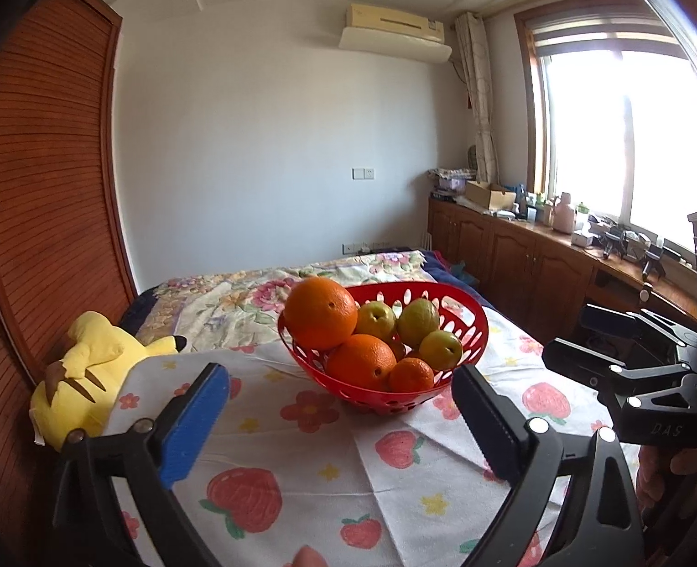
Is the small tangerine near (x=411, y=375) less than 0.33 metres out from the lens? Yes.
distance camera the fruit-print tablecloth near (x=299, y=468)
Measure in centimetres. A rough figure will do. 23 centimetres.
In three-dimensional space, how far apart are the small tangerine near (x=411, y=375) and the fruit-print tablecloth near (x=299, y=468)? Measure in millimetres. 148 millimetres.
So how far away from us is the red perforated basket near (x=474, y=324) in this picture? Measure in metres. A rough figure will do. 0.32 metres.
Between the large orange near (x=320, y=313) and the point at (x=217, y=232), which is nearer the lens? The large orange near (x=320, y=313).
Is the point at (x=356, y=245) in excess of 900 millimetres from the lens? Yes.
